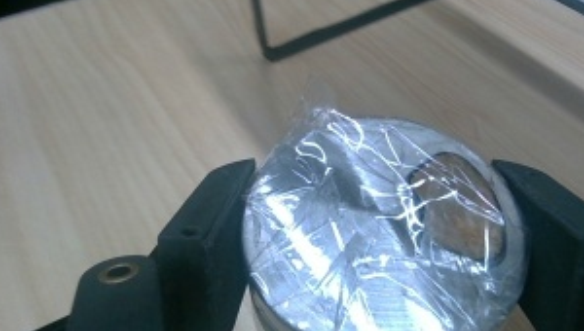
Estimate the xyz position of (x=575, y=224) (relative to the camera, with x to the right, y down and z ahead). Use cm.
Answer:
(5.3, 1.1, 7.5)

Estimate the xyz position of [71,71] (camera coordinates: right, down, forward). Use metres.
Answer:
(-0.191, -0.082, 0.389)

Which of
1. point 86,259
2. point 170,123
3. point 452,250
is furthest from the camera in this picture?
point 170,123

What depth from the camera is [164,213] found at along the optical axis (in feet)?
0.950

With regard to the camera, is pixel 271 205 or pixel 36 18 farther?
pixel 36 18

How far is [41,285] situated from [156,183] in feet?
0.289

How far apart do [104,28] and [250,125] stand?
202 mm

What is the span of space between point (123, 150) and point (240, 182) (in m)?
0.251

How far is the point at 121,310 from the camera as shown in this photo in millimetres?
64

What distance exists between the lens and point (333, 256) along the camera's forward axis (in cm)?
8.5

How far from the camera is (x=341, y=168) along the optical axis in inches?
3.83

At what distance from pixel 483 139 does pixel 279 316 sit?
281 mm

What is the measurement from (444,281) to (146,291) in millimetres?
53

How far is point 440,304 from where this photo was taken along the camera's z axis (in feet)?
0.251

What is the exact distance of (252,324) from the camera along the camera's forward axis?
238mm

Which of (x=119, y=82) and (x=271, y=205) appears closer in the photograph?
(x=271, y=205)

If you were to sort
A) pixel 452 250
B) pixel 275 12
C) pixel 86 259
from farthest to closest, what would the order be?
pixel 275 12
pixel 86 259
pixel 452 250

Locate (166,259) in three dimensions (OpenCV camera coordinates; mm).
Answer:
(-22, 17, 78)

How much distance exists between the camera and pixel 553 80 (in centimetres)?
35.3

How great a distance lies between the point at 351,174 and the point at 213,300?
0.039m

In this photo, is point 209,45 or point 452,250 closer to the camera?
point 452,250

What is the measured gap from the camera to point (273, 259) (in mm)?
86

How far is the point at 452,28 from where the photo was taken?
1.331 feet
